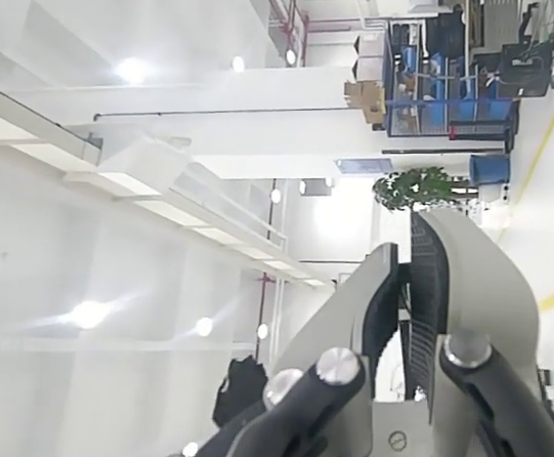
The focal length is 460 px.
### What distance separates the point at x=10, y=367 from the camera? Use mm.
4856 mm

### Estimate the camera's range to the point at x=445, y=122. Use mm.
5047 mm

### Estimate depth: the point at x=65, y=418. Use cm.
514.7 cm

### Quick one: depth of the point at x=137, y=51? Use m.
5.875 m

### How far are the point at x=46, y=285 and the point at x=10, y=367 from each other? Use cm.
81.2 cm

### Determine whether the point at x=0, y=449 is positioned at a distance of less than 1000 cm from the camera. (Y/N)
Y

